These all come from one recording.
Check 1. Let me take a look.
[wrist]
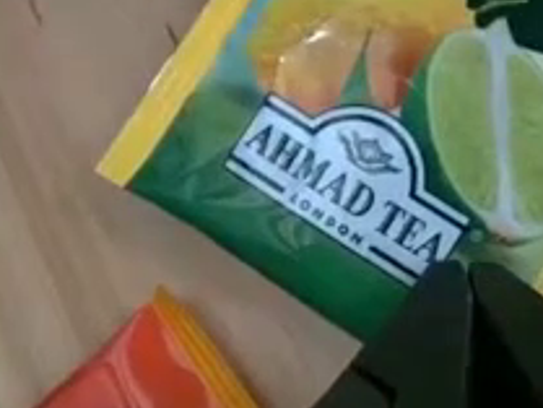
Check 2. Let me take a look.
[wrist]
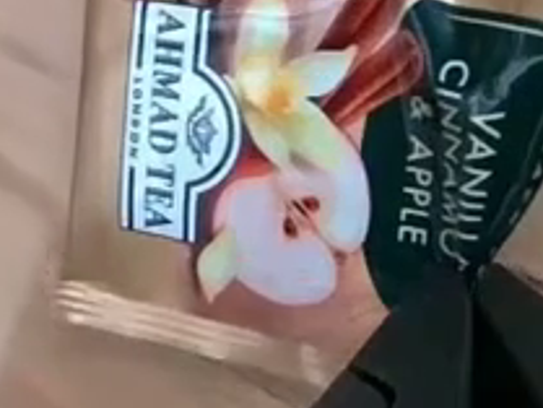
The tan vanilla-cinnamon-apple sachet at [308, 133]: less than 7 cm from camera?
no
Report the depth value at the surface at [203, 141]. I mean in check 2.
11.8 cm
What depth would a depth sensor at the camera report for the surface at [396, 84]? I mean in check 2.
10.3 cm
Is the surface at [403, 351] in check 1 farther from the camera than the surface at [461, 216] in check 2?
no
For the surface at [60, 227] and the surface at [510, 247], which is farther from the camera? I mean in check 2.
the surface at [60, 227]
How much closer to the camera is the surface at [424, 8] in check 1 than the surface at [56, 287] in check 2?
2.4 cm
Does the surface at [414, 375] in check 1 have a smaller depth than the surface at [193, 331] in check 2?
yes
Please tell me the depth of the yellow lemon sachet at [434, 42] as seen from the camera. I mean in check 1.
11.5 cm
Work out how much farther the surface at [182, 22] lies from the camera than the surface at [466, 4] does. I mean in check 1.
2.2 cm
